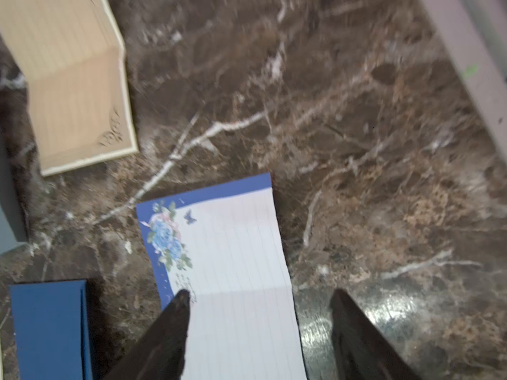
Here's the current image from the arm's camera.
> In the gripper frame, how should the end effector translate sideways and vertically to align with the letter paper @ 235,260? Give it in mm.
left 21 millimeters, down 62 millimeters
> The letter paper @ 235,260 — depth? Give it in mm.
195 millimeters
